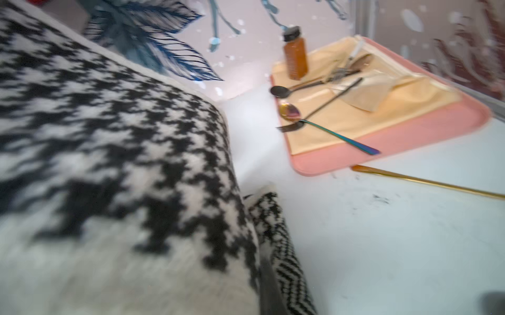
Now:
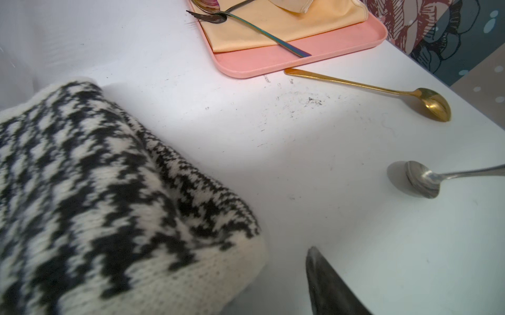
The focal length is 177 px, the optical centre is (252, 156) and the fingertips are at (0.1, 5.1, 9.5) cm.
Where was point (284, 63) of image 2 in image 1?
[350, 160]
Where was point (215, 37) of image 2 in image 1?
[294, 143]
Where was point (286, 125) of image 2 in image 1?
[347, 222]
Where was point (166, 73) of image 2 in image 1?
[258, 173]
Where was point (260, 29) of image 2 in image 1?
[330, 130]
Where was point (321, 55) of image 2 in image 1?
[392, 150]
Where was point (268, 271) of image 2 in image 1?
out of view
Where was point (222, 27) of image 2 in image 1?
[300, 133]
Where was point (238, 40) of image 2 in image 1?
[309, 145]
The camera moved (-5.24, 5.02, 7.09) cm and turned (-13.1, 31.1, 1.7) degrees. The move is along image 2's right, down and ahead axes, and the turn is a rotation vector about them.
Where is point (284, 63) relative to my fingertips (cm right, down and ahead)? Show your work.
In image 1: (350, 160)
Lens distortion: small, but non-square pixels can throw off triangulation
Estimated depth ≈ 21.9 cm
Right of the camera ≈ 4.0 cm
Down from the camera ≈ -10.8 cm
From the fingertips = (right, down, depth) - fingertips = (4.0, -10.8, 21.9) - (0.1, 5.1, 9.5) = (3.9, -15.9, 12.4) cm
Between the fingers? no
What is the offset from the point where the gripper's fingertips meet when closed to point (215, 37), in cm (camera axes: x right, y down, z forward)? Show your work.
In image 1: (294, 143)
Lens distortion: small, but non-square pixels can throw off triangulation
Estimated depth ≈ 23.2 cm
Right of the camera ≈ -4.8 cm
Down from the camera ≈ -14.6 cm
From the fingertips = (right, down, depth) - fingertips = (-4.8, -14.6, 23.2) - (0.1, 5.1, 9.5) = (-4.9, -19.7, 13.7) cm
Between the fingers? no
